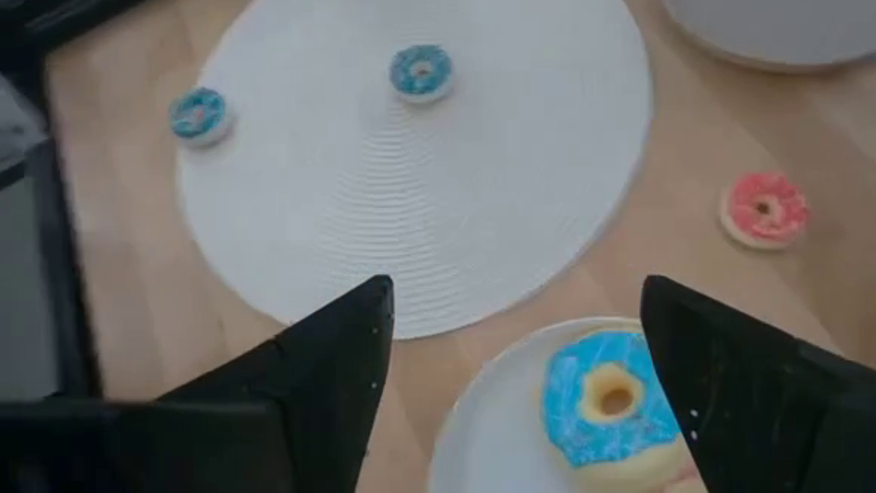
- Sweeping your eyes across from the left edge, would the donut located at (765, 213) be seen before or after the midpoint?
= after
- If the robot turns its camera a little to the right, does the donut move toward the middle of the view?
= yes
